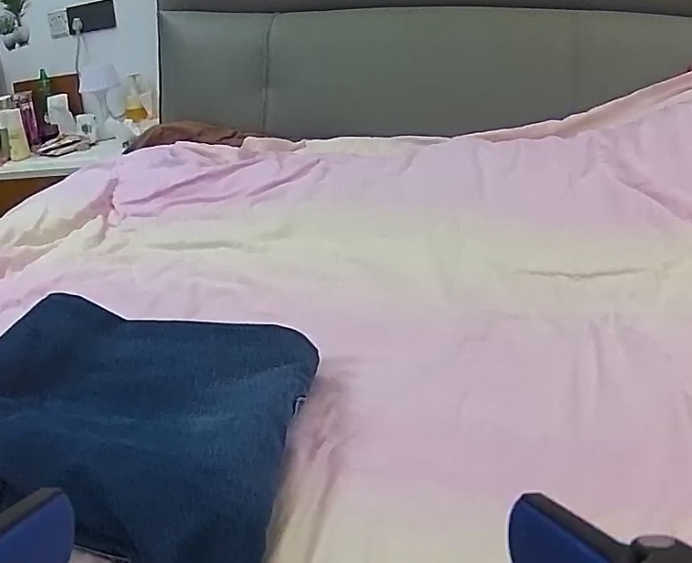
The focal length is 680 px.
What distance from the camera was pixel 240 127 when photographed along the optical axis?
1.45 meters

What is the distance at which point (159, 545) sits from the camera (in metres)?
0.34

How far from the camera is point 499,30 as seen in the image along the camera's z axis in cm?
126.5

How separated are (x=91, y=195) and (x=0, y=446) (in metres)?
0.69

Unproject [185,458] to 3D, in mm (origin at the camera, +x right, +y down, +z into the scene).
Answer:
(-98, 107, 401)

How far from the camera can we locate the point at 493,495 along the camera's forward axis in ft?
1.33

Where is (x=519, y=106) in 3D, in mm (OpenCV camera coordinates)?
(328, -332, 1241)

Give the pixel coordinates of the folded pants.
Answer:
(131, 442)

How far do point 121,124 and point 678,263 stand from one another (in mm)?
1364

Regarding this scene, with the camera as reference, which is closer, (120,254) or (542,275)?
(542,275)

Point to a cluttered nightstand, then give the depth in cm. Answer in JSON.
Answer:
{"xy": [4, 173], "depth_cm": 149.0}

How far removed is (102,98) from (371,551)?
5.404 ft

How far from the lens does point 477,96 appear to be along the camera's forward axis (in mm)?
1267

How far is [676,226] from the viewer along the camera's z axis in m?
0.79

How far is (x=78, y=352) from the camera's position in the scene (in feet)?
1.76

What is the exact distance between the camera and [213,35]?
4.822 feet

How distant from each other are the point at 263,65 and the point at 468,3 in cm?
45.0

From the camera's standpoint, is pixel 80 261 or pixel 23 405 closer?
pixel 23 405

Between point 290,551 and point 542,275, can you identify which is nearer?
point 290,551
